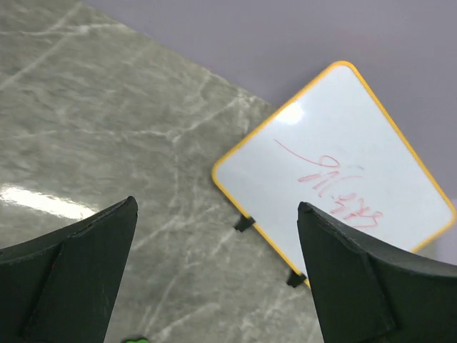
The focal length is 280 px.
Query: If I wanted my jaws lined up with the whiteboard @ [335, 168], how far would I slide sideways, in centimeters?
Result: 17.9 centimeters right
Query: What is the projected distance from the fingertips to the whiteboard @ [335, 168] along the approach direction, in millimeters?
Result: 217 millimeters
